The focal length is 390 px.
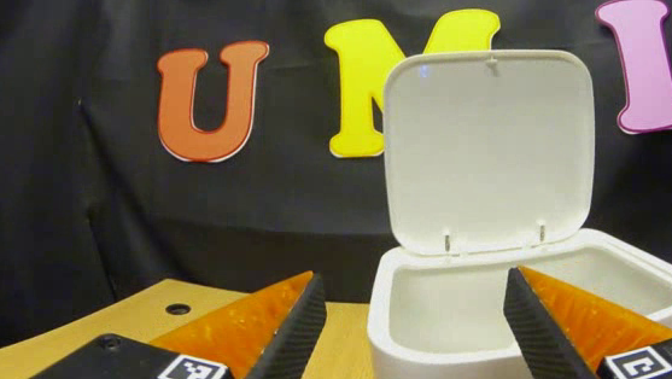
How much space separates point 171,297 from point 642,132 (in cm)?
93.7

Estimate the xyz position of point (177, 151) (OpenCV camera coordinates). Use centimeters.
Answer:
(-33.9, -7.6, 77.2)

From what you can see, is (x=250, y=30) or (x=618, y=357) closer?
(x=618, y=357)

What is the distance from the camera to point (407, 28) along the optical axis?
0.614 m

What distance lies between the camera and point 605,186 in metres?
0.533

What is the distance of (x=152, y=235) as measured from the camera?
831mm

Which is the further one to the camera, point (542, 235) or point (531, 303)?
point (542, 235)

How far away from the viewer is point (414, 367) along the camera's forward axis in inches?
5.99

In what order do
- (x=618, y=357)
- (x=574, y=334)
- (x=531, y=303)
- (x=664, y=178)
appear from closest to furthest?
(x=618, y=357) → (x=574, y=334) → (x=531, y=303) → (x=664, y=178)

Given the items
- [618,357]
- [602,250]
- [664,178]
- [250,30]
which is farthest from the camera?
[250,30]

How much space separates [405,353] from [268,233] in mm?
580

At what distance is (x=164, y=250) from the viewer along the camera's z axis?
0.826 m

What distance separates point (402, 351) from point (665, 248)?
0.658 metres

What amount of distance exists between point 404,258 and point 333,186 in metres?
0.379

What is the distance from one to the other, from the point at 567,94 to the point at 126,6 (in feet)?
3.261

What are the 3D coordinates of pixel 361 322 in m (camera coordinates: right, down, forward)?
(0.032, 0.256, 0.614)

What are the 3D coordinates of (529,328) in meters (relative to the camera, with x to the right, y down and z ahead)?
(0.062, 0.058, 0.114)

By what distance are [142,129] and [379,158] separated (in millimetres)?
548

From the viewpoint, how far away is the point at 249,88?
72.2cm

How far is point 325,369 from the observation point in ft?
1.590

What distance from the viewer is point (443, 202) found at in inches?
11.61

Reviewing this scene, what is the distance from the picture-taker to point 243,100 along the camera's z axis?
0.726 metres
